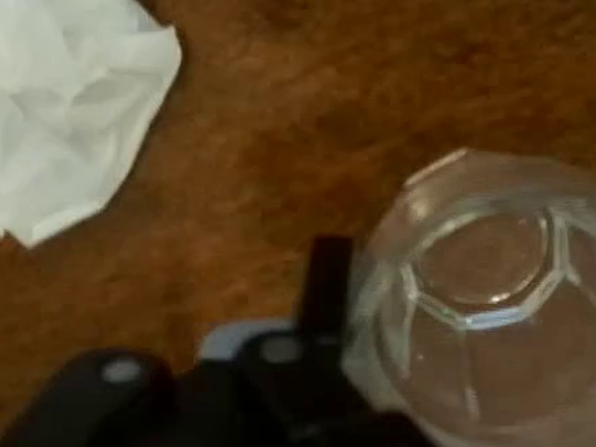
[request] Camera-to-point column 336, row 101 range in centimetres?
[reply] 26.1
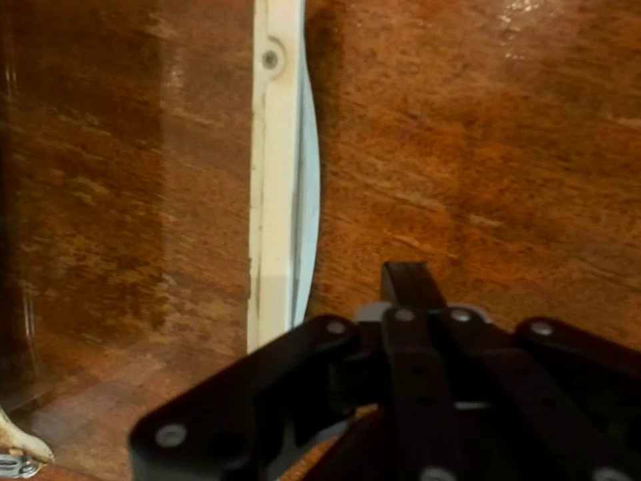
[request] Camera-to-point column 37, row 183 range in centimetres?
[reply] 23.9
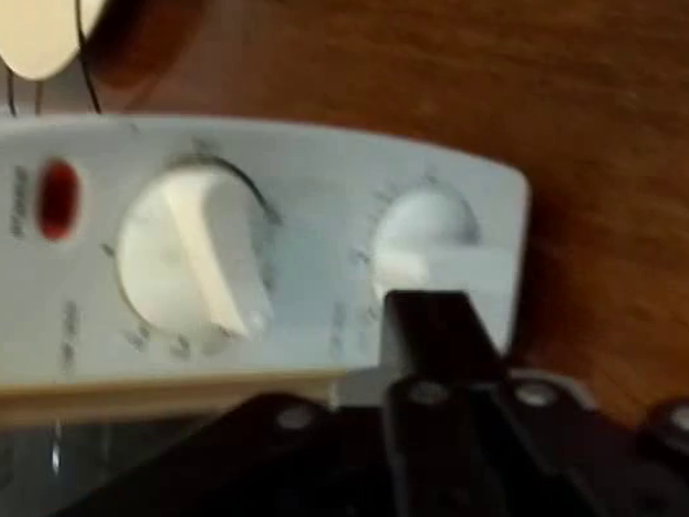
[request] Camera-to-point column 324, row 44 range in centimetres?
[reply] 40.2
